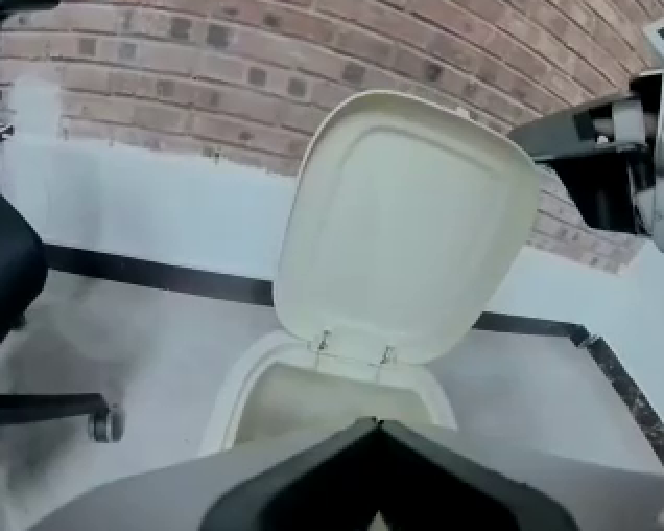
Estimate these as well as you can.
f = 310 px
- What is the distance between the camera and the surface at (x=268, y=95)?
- Roughly 59.3 cm.
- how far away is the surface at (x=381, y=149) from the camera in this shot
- Depth: 21.0 cm.
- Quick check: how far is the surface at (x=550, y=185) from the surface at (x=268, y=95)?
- Looks like 78.1 cm.
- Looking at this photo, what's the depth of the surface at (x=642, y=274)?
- Roughly 94.6 cm.
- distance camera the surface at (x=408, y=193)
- About 22.7 cm from the camera.
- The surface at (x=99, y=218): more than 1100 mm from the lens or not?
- no
